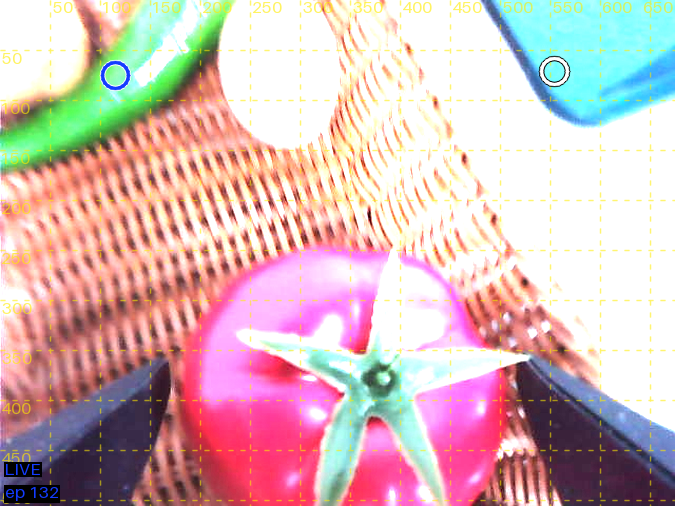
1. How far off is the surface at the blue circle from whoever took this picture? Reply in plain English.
It's about 6.9 inches away.
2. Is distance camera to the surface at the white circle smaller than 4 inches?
Nope
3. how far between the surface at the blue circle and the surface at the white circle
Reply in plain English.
7.5 inches or so.
